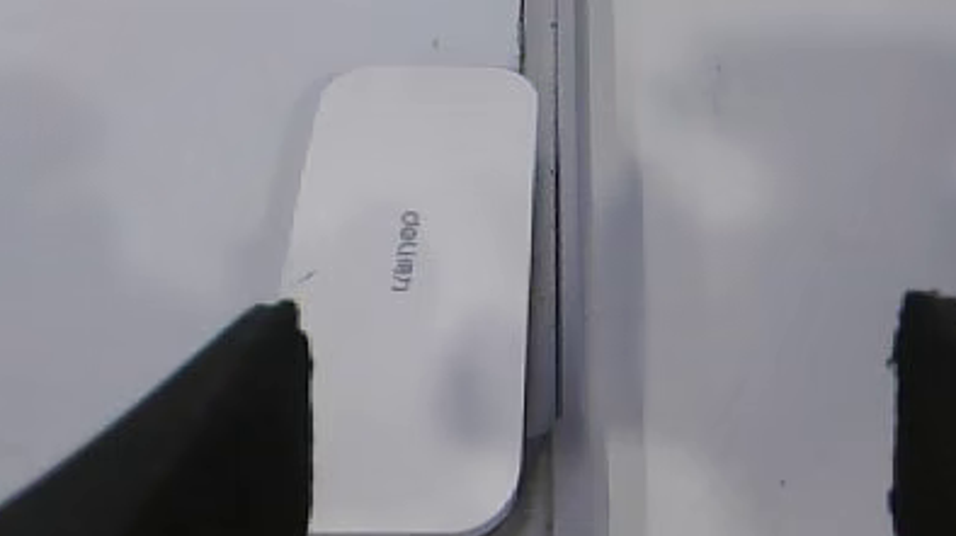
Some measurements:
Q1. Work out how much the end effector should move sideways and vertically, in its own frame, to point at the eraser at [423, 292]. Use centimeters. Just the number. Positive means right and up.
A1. [-4.0, -8.2]

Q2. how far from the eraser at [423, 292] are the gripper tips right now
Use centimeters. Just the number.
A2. 17.2

